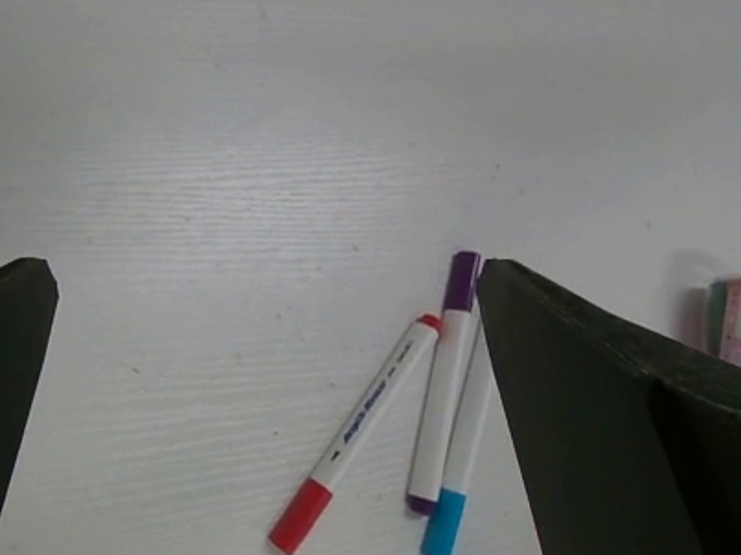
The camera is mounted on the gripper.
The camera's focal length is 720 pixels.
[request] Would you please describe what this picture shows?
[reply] Some white-barrelled pens with coloured ends lie on a pale surface between the dark jaws of a gripper, with another object partly visible at the right edge.
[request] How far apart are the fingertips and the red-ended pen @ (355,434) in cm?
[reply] around 19.0 centimetres
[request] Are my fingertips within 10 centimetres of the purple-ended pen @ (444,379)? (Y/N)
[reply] N
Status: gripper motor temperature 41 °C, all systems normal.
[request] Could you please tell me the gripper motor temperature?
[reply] 41 °C
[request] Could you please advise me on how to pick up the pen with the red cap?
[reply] Grip it gently around the middle of its white barrel, with the jaws closing across its narrow width.
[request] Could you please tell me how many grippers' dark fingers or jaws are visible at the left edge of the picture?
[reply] One dark finger
